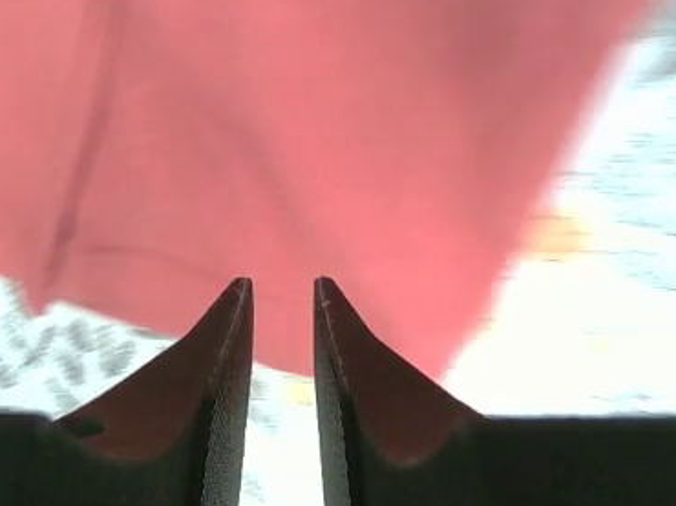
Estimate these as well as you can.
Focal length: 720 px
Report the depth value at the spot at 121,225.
0.235 metres
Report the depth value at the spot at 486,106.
0.204 metres
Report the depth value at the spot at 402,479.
0.046 metres
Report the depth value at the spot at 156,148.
0.220 metres
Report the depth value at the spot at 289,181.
0.222 metres
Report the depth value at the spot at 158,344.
0.260 metres
